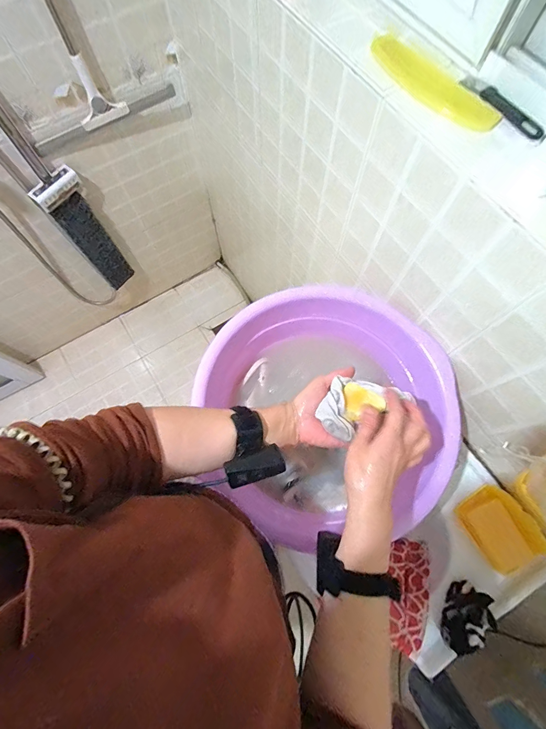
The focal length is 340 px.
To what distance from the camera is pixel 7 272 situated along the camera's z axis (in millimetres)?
1063

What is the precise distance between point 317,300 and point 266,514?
37.3cm

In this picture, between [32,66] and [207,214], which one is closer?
[32,66]

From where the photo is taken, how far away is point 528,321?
16.40 inches

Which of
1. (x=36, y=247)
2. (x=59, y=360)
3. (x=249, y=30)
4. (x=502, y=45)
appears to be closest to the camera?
(x=502, y=45)

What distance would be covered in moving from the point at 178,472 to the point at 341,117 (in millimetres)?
546

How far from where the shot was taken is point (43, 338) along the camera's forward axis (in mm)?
1369

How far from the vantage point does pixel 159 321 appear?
1.507m

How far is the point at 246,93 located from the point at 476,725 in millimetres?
1278

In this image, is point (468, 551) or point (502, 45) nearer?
point (502, 45)

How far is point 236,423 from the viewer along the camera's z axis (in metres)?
0.430

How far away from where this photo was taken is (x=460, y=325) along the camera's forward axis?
0.518 meters

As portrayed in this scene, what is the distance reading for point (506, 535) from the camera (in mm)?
601

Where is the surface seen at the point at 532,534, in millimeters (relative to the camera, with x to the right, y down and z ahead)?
(449, 293, 584)

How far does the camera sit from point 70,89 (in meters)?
0.775

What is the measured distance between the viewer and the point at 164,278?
4.817ft

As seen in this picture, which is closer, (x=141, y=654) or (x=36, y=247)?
(x=141, y=654)

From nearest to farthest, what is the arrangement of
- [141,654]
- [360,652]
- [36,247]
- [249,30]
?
[141,654]
[360,652]
[249,30]
[36,247]

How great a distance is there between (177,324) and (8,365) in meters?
0.663

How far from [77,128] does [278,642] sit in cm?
108.3

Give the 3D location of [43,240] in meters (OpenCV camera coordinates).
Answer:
(-0.705, -0.380, 1.035)

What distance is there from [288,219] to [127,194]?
601 millimetres

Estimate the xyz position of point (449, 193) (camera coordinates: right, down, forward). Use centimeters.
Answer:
(21.7, -20.9, 41.4)
